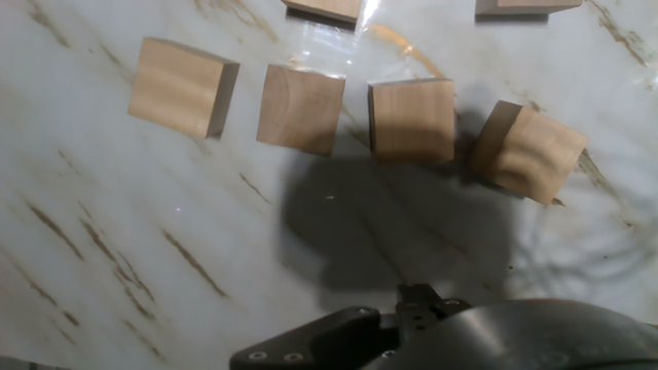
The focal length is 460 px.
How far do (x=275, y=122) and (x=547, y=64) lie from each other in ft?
0.766

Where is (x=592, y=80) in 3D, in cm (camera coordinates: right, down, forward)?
(21.7, -9.0, 39.5)

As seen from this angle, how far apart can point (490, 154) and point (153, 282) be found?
0.329m

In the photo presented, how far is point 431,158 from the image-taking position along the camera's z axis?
0.357 metres

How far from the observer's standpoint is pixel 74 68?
0.399 meters

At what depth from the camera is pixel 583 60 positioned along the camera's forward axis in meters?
0.390

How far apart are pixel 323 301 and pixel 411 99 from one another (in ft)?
0.711

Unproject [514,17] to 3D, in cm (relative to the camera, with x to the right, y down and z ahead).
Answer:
(14.6, -13.8, 38.3)

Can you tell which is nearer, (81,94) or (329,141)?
(329,141)

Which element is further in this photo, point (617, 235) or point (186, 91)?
point (617, 235)

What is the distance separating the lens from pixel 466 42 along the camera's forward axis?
38.8 cm

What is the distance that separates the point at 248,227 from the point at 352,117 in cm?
14.0

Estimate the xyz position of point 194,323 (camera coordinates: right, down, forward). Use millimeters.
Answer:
(-139, 134, 459)

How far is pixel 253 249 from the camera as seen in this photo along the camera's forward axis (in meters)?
0.439

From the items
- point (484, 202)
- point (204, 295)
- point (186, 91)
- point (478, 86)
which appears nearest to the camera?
point (186, 91)

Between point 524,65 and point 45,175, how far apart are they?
0.433 meters

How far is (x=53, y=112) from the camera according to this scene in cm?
40.9

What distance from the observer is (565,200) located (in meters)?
0.423

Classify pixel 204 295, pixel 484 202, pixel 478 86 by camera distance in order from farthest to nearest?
pixel 204 295
pixel 484 202
pixel 478 86

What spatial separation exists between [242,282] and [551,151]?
0.294 meters

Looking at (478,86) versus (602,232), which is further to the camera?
(602,232)

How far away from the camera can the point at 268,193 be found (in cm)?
42.5

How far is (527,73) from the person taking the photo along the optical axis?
15.50 inches
